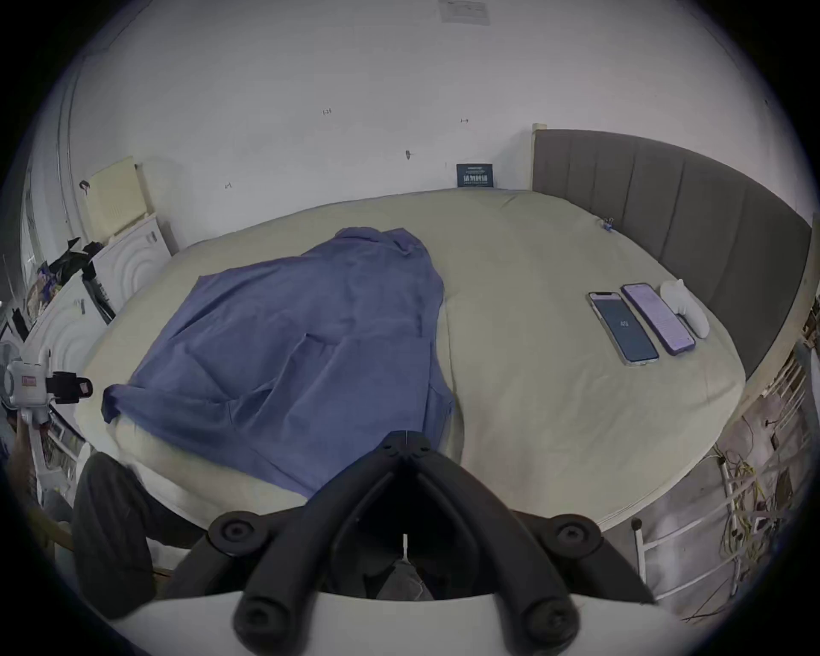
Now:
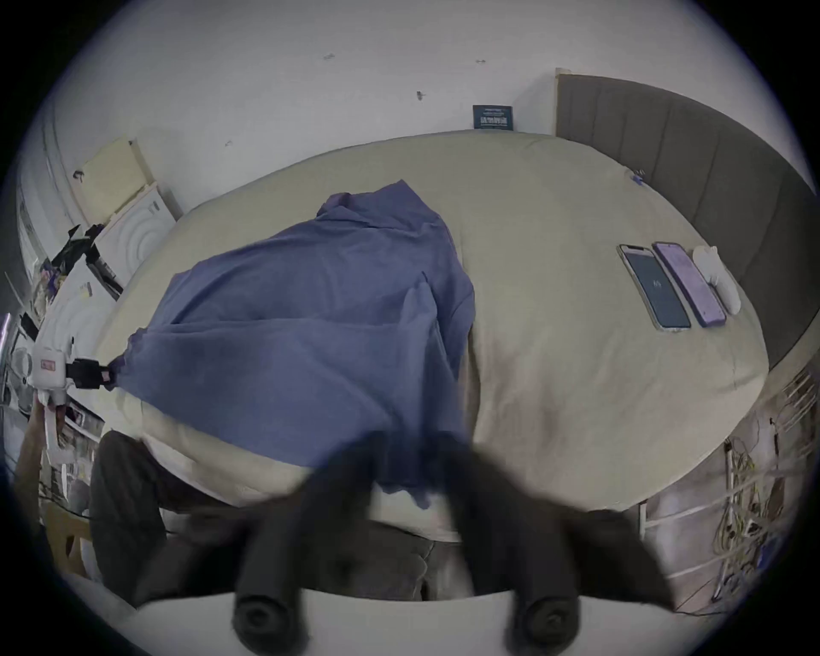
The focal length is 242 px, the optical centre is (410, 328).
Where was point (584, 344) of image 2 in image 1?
[556, 384]
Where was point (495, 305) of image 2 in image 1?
[474, 354]
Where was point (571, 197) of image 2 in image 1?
[544, 250]
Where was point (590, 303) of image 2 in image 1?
[561, 346]
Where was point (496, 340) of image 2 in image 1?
[475, 384]
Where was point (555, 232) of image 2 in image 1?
[529, 285]
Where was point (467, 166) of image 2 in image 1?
[450, 225]
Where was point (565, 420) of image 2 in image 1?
[542, 450]
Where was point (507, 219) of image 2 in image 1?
[485, 276]
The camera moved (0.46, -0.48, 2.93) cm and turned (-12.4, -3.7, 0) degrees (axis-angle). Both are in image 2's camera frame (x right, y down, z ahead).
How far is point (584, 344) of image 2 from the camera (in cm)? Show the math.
Same point in image 1: (556, 384)
Lens distortion: too large to triangulate
Depth: about 19.3 cm
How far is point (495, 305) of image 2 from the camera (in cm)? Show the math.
Same point in image 1: (474, 354)
Lens distortion: small
Corrected for the turn = (474, 354) rotated by (12.4, 3.7, 0) degrees = (491, 301)
Shift in x = 491 - 495 = -4 px, too small to triangulate
Depth: about 23.4 cm
